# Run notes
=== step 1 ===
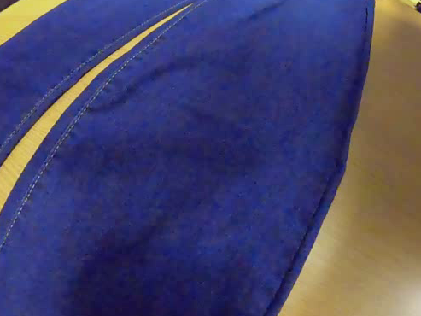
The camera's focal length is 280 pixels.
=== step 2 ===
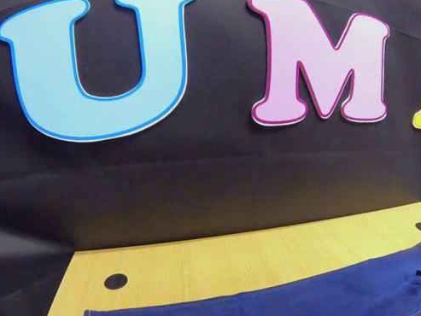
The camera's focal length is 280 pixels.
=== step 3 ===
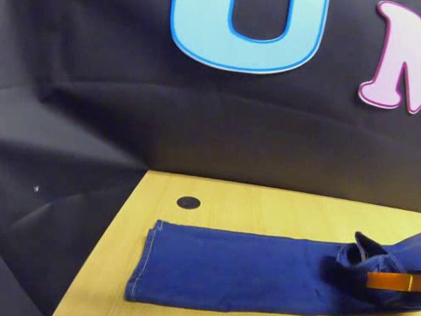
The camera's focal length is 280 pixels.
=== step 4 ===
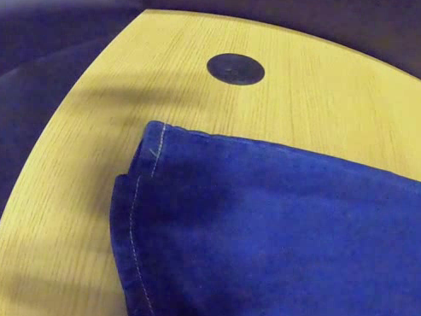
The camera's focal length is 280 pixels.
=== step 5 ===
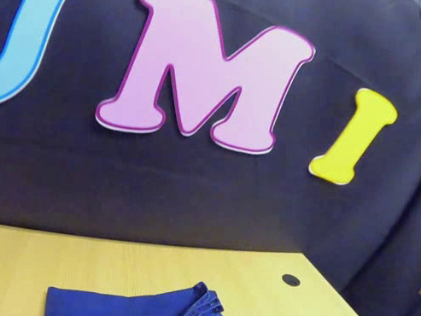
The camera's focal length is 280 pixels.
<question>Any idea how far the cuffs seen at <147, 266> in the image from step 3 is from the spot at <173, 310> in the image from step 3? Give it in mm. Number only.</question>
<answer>104</answer>
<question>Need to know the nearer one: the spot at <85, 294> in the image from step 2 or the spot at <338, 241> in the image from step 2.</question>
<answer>spot at <85, 294> in the image from step 2</answer>
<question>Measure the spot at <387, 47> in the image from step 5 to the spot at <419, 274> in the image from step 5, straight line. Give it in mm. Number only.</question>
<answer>729</answer>
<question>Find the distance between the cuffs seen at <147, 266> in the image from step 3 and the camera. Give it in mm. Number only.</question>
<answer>407</answer>
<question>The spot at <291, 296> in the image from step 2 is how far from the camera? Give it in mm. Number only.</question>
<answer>427</answer>
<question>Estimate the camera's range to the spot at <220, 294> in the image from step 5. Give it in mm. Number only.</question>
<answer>497</answer>
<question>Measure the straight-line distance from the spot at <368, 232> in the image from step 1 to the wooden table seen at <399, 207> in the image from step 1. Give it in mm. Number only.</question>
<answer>34</answer>
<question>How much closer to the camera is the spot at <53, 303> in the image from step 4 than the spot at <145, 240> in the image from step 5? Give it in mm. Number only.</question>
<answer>460</answer>
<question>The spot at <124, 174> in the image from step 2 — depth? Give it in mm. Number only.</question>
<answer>499</answer>
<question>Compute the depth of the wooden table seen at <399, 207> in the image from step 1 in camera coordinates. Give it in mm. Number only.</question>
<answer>145</answer>
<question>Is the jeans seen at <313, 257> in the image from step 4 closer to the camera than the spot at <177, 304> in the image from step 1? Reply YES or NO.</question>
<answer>NO</answer>
